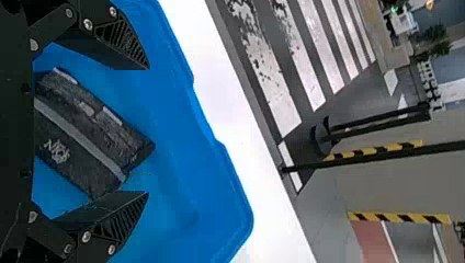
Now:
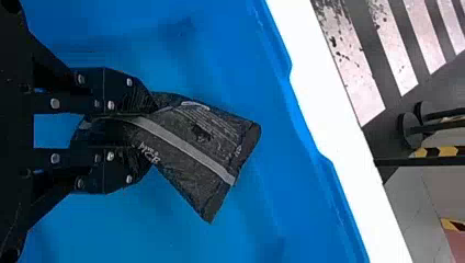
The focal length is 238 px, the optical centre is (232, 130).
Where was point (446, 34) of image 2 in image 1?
[343, 63]
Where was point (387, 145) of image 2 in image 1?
[304, 152]
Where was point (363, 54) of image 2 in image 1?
[281, 75]
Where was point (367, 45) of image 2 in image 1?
[285, 68]
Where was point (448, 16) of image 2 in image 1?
[344, 50]
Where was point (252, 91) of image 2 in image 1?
[168, 96]
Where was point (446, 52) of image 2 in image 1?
[344, 77]
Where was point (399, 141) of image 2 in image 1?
[314, 148]
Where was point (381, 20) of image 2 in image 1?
[294, 48]
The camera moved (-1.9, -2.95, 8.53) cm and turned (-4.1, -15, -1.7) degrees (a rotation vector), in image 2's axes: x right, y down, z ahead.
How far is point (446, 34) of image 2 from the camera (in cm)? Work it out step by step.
Same point in image 1: (343, 63)
Lens distortion: small
With the camera's turn undone = (343, 63) rotated by (4.1, 15, 1.7) degrees = (439, 35)
Parallax in x = 439 − 446 = -7 px, too small to triangulate
Depth ≈ 283.9 cm
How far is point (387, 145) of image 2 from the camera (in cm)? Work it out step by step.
Same point in image 1: (304, 152)
Lens distortion: small
With the camera's turn undone = (304, 152) rotated by (4.1, 15, 1.7) degrees = (379, 140)
Parallax in x = 379 − 387 = -8 px, too small to triangulate
Depth ≈ 180.9 cm
